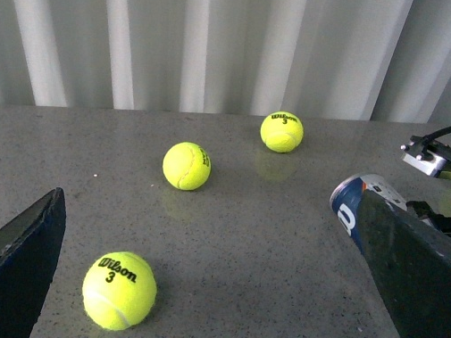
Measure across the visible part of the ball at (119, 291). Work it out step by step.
True size ≈ 6.7 cm
Edges: (83, 296), (156, 286)
Size in pixels = √((156 − 83)² + (296 − 286)²) = 74 px
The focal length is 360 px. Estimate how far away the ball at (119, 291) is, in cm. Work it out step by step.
Depth = focal length × true size / size in pixels = 360 × 6.7 / 74 = 32.6 cm
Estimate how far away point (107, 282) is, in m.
0.312
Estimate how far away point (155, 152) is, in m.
0.592
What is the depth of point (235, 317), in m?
0.353
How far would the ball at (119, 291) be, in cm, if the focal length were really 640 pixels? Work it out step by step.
Depth = focal length × true size / size in pixels = 640 × 6.7 / 74 = 57.9 cm
